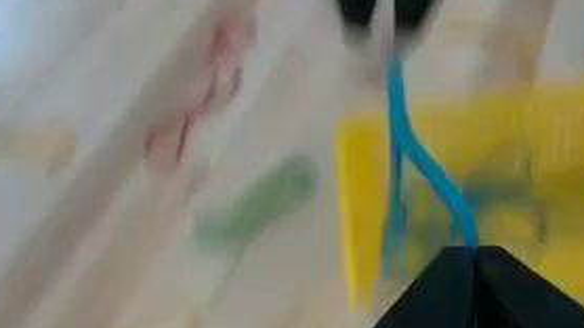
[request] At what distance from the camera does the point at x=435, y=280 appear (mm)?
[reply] The point at x=435, y=280 sits about 90mm away.
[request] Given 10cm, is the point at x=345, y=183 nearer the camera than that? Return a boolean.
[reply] false
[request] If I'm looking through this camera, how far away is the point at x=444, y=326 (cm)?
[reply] It's about 7.5cm away.
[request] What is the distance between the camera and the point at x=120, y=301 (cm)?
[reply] The depth is 38.7cm.
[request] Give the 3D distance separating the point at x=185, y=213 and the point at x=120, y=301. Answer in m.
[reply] Straight line: 0.061m.
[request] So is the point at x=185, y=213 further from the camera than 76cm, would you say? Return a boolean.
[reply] false
